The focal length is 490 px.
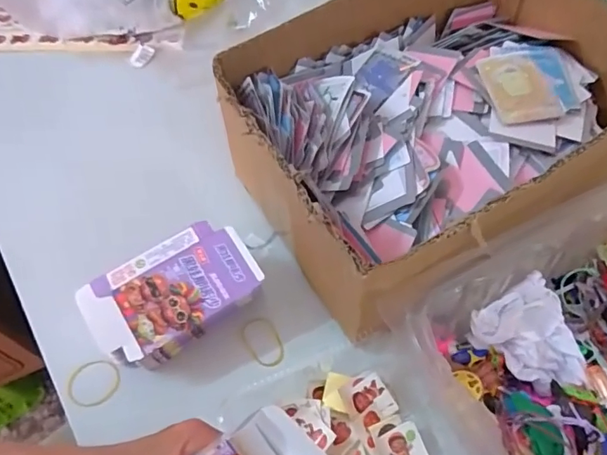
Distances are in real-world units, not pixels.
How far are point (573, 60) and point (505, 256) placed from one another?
0.921 feet

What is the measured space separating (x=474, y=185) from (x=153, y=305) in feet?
1.026

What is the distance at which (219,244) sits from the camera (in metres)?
0.455

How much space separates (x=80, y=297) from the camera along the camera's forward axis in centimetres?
44.4

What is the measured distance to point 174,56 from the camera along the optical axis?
0.696 metres

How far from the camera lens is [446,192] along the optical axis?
45.8 centimetres

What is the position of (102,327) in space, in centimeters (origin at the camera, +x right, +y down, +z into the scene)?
(-17.2, 8.6, 43.2)

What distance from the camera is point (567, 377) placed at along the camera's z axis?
41.3cm

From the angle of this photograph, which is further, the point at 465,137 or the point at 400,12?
the point at 400,12

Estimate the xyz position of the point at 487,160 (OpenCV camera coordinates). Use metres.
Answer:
(0.179, -0.066, 0.472)

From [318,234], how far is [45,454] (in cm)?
28.5

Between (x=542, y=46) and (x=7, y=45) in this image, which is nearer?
(x=542, y=46)

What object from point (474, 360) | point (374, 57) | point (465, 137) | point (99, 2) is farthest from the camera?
point (99, 2)

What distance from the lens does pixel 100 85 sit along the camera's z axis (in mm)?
717

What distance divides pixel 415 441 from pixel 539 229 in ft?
0.677

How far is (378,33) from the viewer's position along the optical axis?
542 mm

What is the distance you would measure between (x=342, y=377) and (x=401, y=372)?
6.2 centimetres

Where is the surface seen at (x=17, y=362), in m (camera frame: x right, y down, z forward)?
(-0.530, 0.251, 0.944)

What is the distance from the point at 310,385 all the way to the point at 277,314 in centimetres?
8.7

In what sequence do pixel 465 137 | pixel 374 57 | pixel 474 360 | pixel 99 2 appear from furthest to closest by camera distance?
pixel 99 2 → pixel 374 57 → pixel 465 137 → pixel 474 360

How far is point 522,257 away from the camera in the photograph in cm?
39.9

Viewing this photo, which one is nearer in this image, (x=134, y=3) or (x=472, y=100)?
(x=472, y=100)

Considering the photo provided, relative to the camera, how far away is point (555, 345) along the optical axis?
41.5cm
